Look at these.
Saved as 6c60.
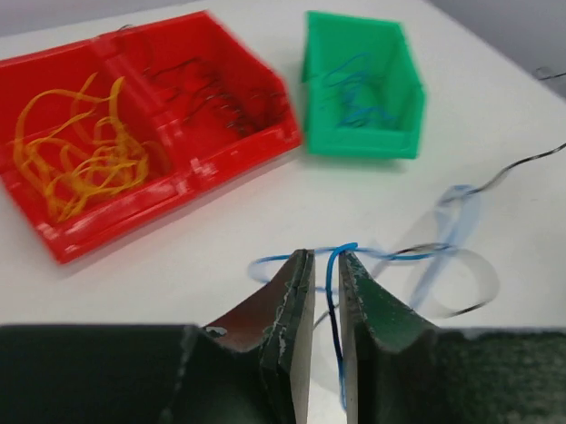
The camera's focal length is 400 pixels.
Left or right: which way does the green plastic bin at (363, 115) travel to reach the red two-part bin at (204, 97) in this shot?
left
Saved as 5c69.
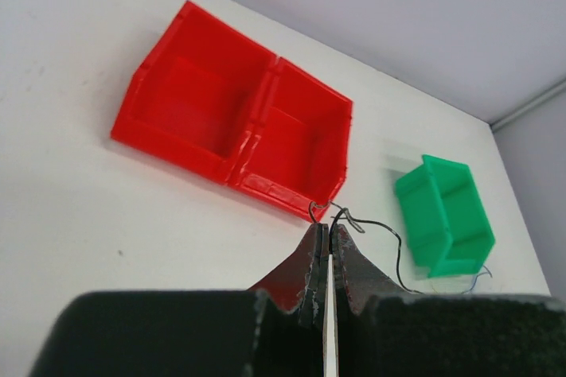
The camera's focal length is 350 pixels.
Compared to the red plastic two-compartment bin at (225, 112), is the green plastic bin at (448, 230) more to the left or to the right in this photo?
right
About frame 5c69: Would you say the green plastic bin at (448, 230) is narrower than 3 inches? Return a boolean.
False
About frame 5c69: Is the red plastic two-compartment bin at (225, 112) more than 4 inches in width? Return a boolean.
True
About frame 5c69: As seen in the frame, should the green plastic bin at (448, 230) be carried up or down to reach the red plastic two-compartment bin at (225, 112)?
up
